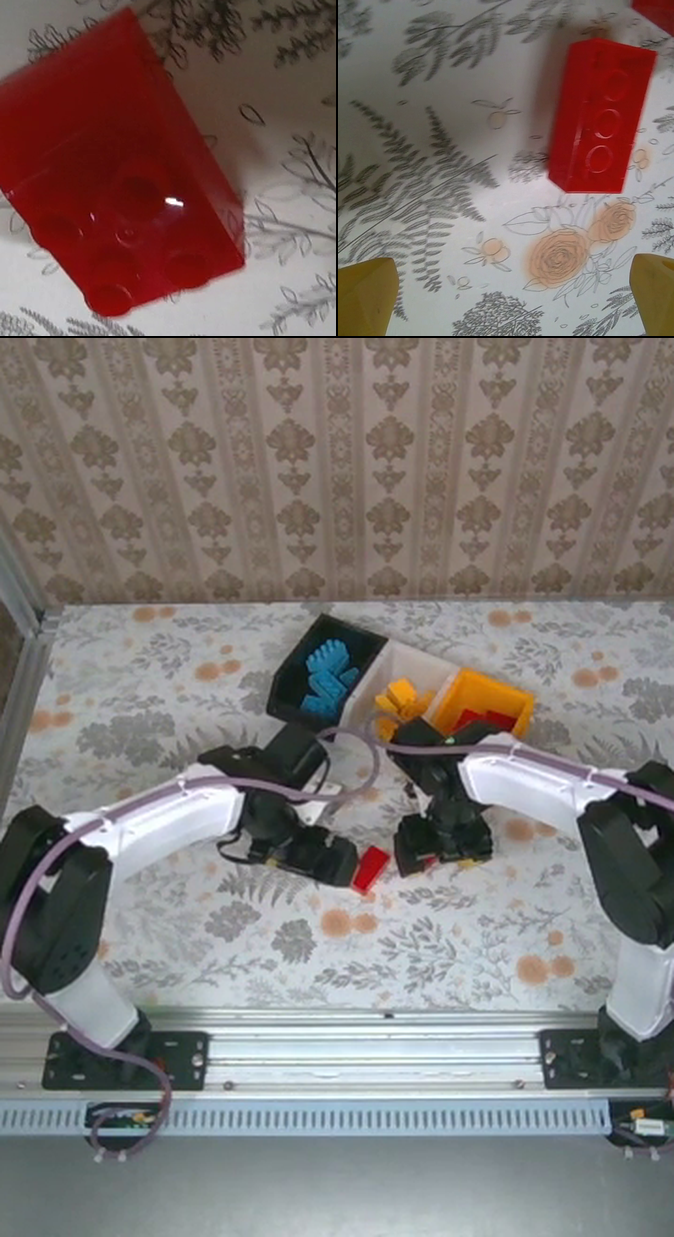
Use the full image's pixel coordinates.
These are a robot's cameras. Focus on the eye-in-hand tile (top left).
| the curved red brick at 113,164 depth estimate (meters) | 0.08 |
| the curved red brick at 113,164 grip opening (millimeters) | 35 |
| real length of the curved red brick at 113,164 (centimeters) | 5 |
